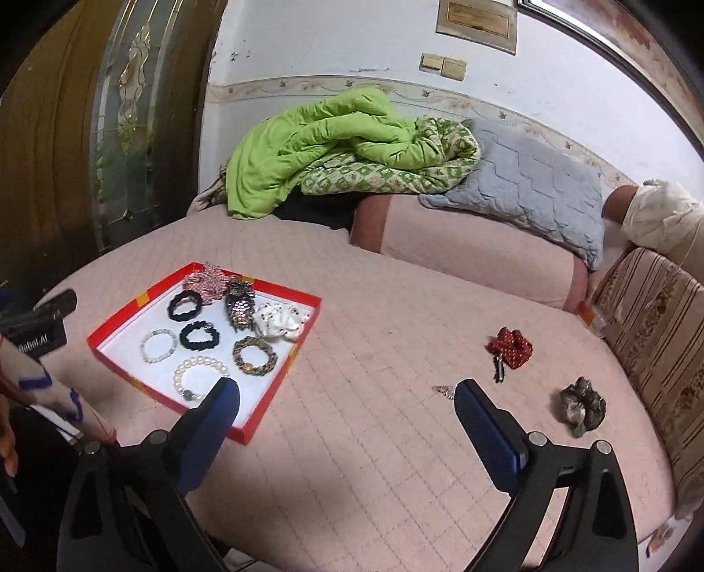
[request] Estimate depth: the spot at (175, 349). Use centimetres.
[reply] The depth is 29.4 cm.
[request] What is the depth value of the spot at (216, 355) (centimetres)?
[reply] Roughly 30.6 cm.
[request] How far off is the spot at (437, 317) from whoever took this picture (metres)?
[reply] Estimated at 0.495 m.
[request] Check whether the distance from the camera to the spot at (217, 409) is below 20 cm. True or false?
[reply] True.
